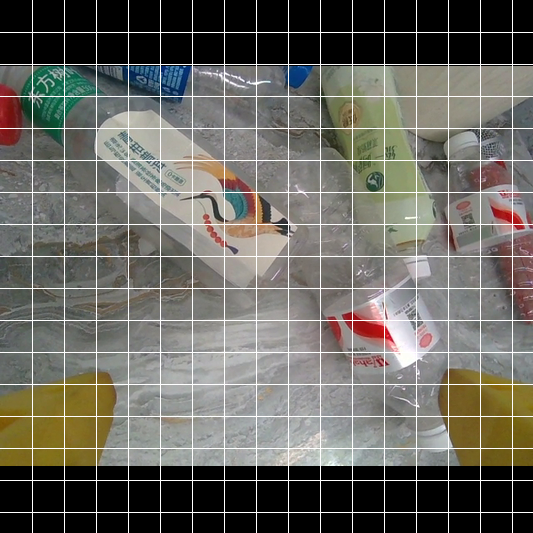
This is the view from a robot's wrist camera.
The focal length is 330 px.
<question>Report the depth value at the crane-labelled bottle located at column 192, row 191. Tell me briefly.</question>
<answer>Somewhere near 176 millimetres.</answer>
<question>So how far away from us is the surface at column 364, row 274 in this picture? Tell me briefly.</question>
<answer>214 millimetres from the camera.</answer>
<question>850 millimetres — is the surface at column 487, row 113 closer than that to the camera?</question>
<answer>yes</answer>
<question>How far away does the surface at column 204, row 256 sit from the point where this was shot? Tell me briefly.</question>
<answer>176 millimetres from the camera.</answer>
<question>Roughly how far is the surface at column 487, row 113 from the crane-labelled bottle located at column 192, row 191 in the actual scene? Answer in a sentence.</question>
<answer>They're about 350 millimetres apart.</answer>
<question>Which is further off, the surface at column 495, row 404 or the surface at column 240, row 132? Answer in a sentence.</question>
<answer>The surface at column 240, row 132 is deeper.</answer>
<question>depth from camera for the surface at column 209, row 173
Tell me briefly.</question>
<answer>Roughly 180 millimetres.</answer>
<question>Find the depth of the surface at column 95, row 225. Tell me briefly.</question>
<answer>About 206 millimetres from the camera.</answer>
